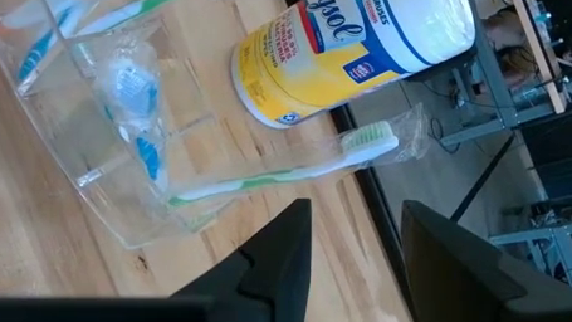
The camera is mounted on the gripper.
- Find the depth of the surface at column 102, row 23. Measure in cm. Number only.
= 25.9
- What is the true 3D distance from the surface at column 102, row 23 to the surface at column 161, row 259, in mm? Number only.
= 169
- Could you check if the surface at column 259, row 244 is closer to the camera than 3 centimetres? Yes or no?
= no
